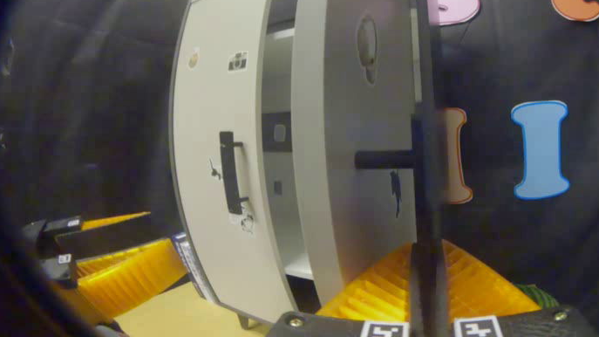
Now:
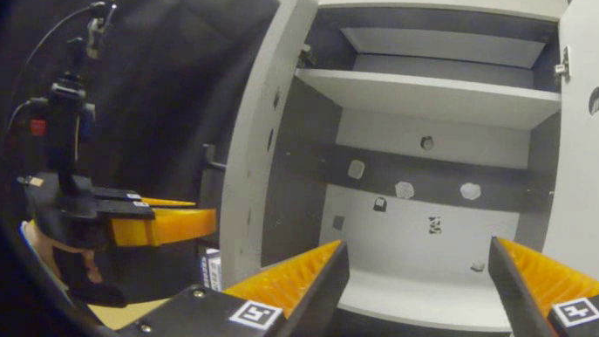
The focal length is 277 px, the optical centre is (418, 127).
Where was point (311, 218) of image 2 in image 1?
hidden
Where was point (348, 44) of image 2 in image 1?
hidden
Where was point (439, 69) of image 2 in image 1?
hidden
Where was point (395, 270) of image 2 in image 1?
hidden
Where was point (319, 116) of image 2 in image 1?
hidden
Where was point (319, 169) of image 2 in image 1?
hidden
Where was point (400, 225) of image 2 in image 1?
hidden
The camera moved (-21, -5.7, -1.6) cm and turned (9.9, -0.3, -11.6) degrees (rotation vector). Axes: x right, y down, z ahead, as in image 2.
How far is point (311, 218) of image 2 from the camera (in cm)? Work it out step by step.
Match in image 1: hidden, so can't triangulate
Depth by eye ≈ 58.8 cm
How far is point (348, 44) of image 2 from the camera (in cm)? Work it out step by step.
Match in image 1: hidden, so can't triangulate
Depth by eye ≈ 65.1 cm
